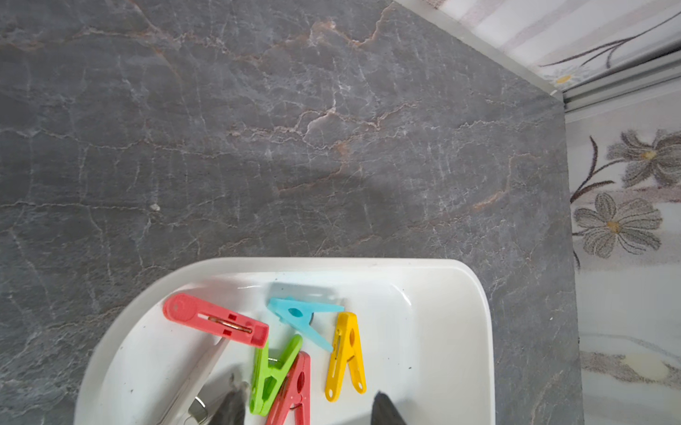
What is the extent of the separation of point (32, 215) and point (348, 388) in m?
0.21

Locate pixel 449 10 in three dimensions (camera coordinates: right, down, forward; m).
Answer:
(0.124, -0.221, 0.396)

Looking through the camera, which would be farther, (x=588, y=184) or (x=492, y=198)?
(x=588, y=184)

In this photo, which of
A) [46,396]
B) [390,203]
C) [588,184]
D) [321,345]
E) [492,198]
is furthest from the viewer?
[588,184]

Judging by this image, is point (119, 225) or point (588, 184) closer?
point (119, 225)

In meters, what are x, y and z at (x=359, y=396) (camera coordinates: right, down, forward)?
(0.013, 0.130, 0.233)

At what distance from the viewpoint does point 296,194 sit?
0.715 ft

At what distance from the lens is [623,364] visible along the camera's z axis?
549mm

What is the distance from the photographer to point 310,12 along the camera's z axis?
0.24 meters

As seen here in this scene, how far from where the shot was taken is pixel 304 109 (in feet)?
0.75

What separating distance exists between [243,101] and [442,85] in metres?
0.23

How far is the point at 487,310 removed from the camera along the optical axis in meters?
0.23

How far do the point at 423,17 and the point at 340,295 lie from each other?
27.6cm

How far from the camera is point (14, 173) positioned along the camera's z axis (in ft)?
0.41

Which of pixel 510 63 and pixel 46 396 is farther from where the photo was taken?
pixel 510 63

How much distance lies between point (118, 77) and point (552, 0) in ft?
1.53

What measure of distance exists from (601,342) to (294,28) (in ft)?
2.18

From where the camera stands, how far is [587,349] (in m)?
0.58

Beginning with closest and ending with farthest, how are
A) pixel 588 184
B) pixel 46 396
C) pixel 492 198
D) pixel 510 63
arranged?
1. pixel 46 396
2. pixel 492 198
3. pixel 510 63
4. pixel 588 184

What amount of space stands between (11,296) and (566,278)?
611 mm

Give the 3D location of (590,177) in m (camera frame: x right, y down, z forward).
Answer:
(0.424, -0.054, 0.596)

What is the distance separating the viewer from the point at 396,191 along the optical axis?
28.4 centimetres

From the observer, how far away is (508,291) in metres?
0.39
